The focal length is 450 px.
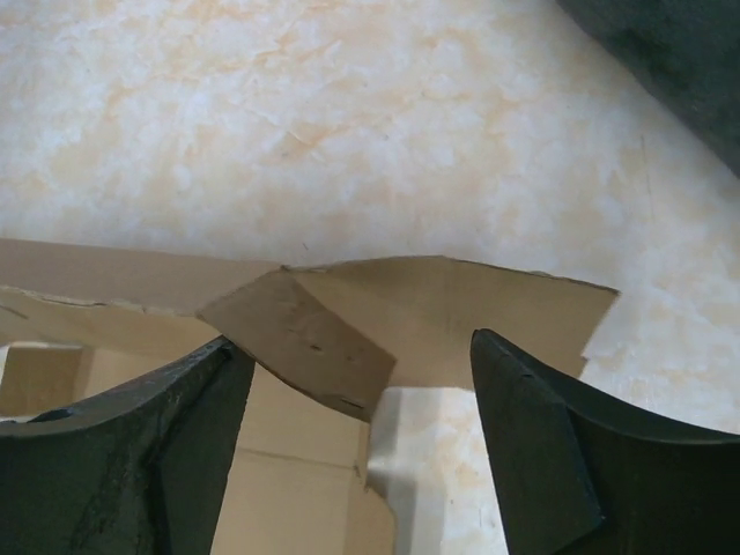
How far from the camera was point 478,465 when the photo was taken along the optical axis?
0.32 m

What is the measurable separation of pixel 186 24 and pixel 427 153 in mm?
267

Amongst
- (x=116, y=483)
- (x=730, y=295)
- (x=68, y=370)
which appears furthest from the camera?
(x=68, y=370)

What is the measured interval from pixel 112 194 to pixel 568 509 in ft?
1.45

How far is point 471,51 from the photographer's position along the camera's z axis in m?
0.36

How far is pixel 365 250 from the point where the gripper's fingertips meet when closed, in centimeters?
21.2

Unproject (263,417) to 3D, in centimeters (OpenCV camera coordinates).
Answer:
(-8.2, 10.5, 34.6)

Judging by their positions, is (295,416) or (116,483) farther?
(295,416)

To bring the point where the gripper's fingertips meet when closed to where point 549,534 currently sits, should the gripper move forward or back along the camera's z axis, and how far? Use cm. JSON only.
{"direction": "back", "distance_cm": 6.2}

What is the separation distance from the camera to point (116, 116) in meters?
0.42

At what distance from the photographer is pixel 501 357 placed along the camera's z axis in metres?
0.12

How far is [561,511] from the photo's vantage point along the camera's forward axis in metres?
0.08

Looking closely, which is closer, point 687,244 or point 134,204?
point 687,244

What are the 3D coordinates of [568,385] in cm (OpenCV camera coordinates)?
(4.2, 2.2, 9.5)

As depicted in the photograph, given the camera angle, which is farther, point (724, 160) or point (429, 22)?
point (429, 22)

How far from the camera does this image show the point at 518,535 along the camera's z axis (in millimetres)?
104

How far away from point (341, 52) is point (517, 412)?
0.37m

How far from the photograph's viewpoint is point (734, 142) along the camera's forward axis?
0.812 feet

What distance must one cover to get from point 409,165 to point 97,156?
0.960 ft

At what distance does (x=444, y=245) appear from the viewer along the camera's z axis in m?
0.35

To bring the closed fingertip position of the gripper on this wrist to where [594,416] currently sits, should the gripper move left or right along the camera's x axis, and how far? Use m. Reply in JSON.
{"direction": "right", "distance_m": 0.042}

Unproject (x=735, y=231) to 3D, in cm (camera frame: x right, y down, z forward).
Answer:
(25.3, -3.4, 30.9)

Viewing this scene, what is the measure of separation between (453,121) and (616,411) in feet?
1.04

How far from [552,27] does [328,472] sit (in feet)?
1.26

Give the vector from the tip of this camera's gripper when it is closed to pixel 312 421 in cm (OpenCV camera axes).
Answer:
(-3.9, 8.5, 18.9)

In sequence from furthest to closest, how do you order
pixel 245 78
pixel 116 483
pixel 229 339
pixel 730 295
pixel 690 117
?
1. pixel 245 78
2. pixel 730 295
3. pixel 690 117
4. pixel 229 339
5. pixel 116 483

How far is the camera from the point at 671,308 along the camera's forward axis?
0.31 meters
